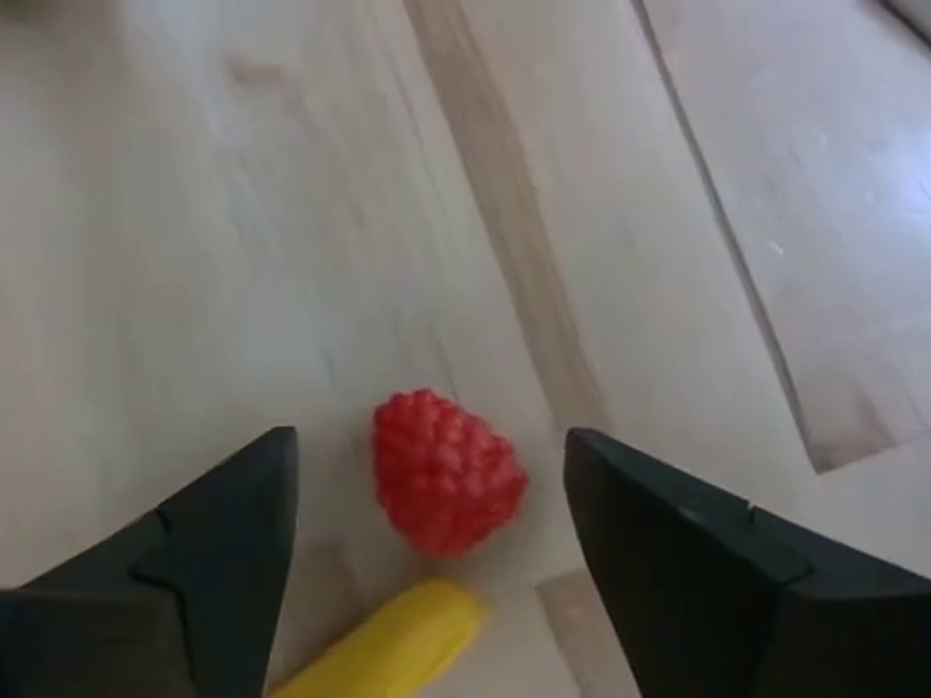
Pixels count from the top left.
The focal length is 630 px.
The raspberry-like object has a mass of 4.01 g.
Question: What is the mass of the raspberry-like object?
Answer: Its mass is 4.01 g.

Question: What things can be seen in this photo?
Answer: A bumpy berry-like object, a smooth rounded-ended object partly in view, two gripper fingers and a wooden surface.

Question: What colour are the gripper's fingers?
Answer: The gripper's fingers are black.

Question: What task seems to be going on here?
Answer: Picking up the raspberry-like object

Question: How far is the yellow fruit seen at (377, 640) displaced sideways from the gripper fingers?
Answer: left: 1.2cm

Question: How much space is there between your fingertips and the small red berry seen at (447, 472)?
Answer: 0.8cm

